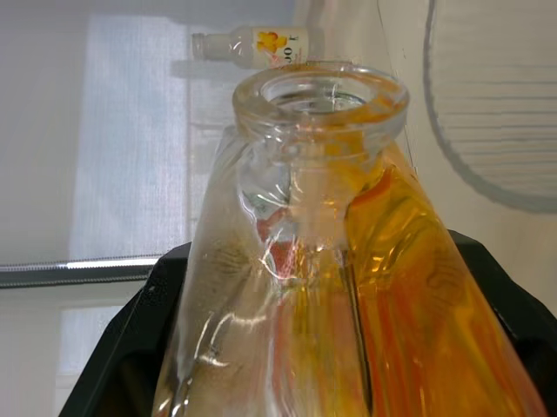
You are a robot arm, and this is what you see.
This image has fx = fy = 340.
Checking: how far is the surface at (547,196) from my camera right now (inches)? 6.0 inches or so.
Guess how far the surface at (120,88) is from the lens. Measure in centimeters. About 70.2 centimeters from the camera.
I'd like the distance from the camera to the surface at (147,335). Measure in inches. Roughly 2.4 inches from the viewpoint.
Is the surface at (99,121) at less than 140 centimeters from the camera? yep
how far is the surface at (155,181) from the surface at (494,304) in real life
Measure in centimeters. I'd say 77.0 centimeters.
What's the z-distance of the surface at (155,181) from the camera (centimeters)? Roughly 76.6 centimeters.
